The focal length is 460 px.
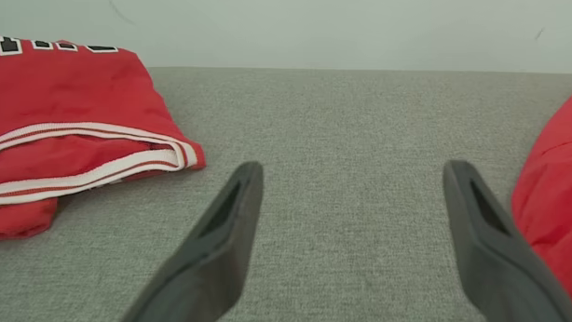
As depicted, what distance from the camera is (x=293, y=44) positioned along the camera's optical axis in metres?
0.602

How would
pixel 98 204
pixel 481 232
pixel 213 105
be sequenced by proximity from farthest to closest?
pixel 213 105 → pixel 98 204 → pixel 481 232

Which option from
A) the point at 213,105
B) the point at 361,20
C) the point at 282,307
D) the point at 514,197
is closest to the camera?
the point at 282,307

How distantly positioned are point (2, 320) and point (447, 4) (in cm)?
54.2

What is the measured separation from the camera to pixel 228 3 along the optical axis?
58.4 centimetres

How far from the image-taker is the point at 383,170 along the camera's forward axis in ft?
0.916

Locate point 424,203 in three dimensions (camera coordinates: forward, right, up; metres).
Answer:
(0.253, 0.077, -0.024)

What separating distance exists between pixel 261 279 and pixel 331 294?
34 millimetres

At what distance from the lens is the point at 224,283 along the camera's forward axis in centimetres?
8.6

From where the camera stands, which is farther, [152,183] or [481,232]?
[152,183]

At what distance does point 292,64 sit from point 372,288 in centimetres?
44.5

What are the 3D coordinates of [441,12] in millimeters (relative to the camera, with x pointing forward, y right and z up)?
(562, 197, 191)

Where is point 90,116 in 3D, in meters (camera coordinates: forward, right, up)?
(0.308, -0.124, 0.029)

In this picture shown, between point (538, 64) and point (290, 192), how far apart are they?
48.5 cm

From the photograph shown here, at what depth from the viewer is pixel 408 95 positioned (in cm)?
37.4

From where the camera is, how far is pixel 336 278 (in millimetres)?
219

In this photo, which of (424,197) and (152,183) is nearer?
(424,197)

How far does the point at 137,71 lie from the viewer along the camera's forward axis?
361 millimetres

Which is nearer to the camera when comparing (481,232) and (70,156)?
(481,232)

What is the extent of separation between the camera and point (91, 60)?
33.6 cm

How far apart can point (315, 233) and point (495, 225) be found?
162 mm

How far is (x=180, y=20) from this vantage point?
602 millimetres

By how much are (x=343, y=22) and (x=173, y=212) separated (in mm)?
401
